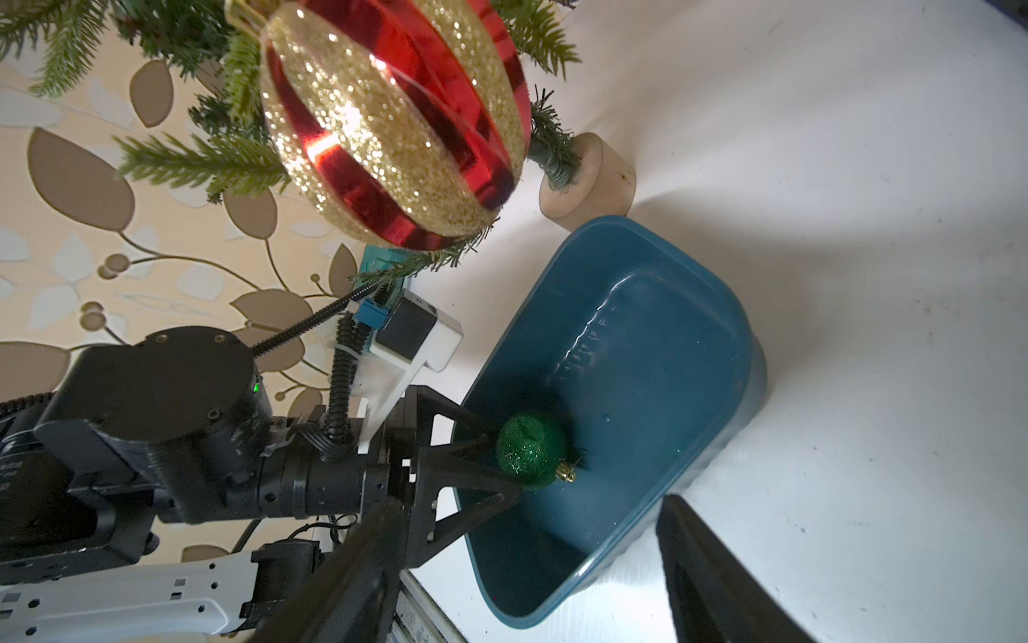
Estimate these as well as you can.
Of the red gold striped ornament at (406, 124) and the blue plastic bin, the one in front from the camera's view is the red gold striped ornament.
